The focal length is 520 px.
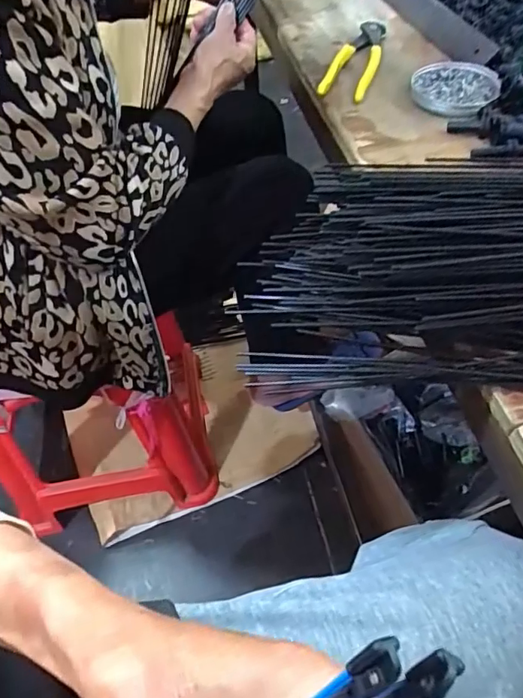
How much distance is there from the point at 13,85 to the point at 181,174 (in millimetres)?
206

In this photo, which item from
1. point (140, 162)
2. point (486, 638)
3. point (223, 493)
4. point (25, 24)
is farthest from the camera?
point (223, 493)

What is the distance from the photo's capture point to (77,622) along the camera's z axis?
205mm

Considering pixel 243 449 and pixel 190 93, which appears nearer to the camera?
pixel 190 93

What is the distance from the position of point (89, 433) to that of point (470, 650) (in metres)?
0.958

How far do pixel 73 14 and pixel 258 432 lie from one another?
2.725 ft

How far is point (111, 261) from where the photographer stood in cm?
52.9

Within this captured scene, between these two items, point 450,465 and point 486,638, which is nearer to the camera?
point 486,638

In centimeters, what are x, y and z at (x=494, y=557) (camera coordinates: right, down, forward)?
(15.0, 13.4, 33.5)

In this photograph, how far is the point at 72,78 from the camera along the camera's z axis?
0.435 m

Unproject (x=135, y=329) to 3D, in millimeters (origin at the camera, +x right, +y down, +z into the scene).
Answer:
(-149, -23, 614)

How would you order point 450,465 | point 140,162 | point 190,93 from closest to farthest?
point 140,162 < point 190,93 < point 450,465

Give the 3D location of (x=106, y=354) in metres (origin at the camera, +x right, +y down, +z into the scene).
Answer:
(-0.201, 0.007, 0.673)

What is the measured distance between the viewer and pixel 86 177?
1.514ft

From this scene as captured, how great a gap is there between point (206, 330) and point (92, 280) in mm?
691

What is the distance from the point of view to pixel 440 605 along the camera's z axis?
1.022 feet

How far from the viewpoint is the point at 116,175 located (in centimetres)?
49.0

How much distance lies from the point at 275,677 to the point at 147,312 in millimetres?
488

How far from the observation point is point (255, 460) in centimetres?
108.4

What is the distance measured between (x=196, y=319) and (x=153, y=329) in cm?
61.3

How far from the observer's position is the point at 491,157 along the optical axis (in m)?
0.477

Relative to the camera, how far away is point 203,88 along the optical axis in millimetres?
588

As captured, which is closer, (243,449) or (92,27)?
(92,27)
